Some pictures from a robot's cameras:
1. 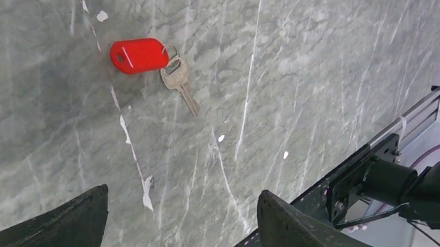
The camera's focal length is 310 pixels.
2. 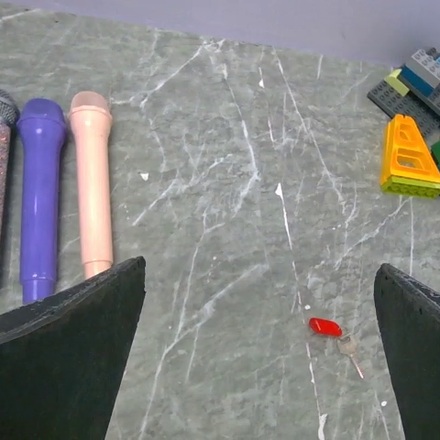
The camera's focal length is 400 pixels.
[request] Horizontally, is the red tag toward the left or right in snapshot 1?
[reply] left
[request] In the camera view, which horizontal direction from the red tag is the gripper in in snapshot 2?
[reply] left
